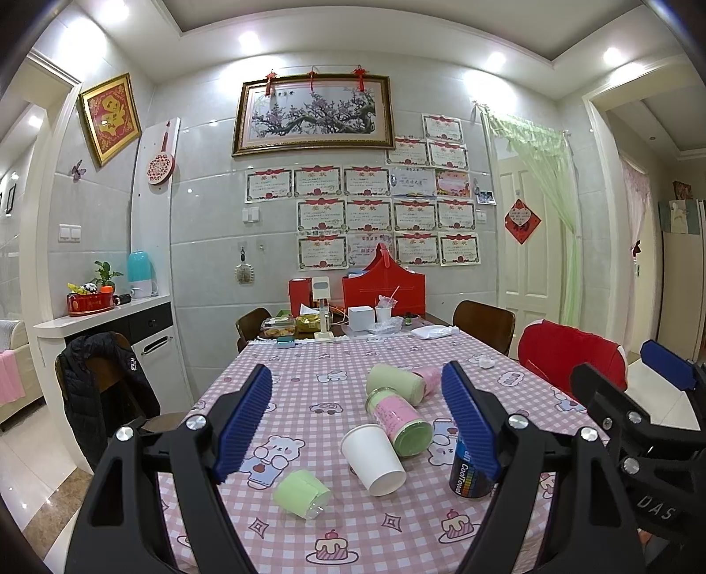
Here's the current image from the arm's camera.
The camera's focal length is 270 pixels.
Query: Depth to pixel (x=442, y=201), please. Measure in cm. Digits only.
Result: 152.8
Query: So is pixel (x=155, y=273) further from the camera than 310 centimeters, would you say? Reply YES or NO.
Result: NO.
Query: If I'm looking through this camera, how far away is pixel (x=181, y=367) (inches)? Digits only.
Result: 57.0
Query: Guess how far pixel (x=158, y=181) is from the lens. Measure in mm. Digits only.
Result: 1253
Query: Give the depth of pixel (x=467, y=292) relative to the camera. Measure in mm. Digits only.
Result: 1608
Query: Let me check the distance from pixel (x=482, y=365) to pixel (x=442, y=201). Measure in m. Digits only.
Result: 1.165
